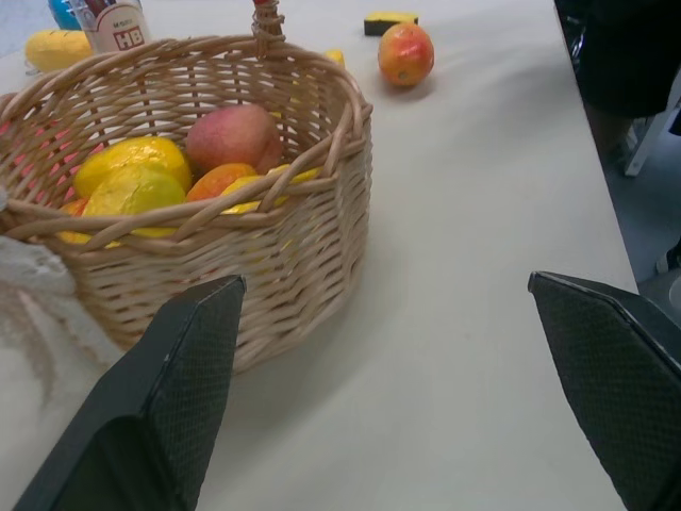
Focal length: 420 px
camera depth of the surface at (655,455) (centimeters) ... 6.3
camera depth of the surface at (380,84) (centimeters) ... 45.1
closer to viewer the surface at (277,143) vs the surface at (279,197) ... surface at (279,197)
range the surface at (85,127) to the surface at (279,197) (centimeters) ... 17.8
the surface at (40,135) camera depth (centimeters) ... 22.5
